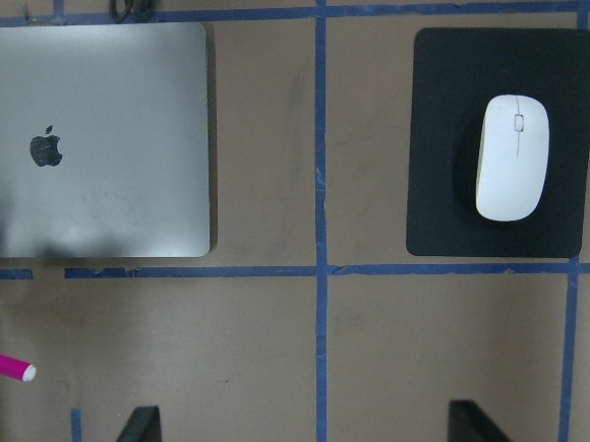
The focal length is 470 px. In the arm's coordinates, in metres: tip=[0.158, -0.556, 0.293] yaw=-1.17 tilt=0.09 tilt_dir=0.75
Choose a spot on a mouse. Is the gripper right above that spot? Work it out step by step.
Mouse: at (514, 144)
Spot straight below the gripper: (289, 294)
Offset right in the image ≈ 0.196 m
Offset up in the image ≈ 0.132 m
Image right, in the arm's axes = (cos(yaw), sin(yaw)) = (cos(-1.17), sin(-1.17)) = (0.390, -0.921)
Image up, in the arm's axes = (-sin(yaw), cos(yaw)) = (0.921, 0.390)
Move = offset right * image right + offset up * image up = 0.196 * (0.390, -0.921) + 0.132 * (0.921, 0.390) = (0.198, -0.129) m
Target = tip + move = (0.158, -0.556) + (0.198, -0.129) = (0.356, -0.685) m
Distance to move = sqrt(0.198^2 + (-0.129)^2) = 0.236 m
Lined up (within 0.02 m)? 0.236 >= 0.02, so no
